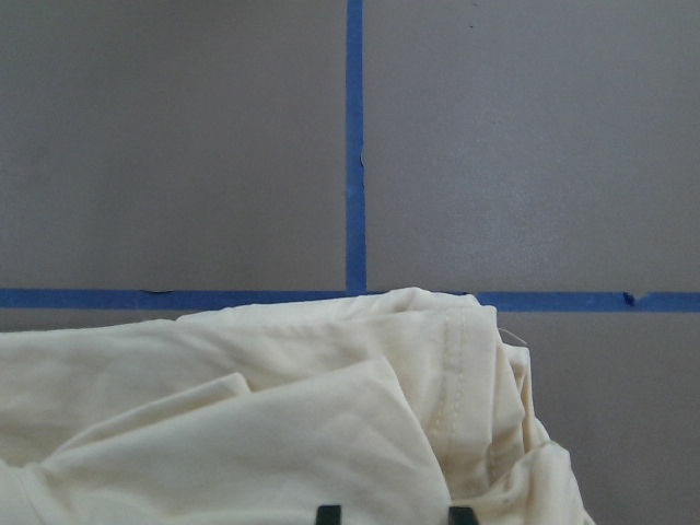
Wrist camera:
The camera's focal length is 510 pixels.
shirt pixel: [275, 436]
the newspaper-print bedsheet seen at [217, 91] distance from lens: Newspaper-print bedsheet not found
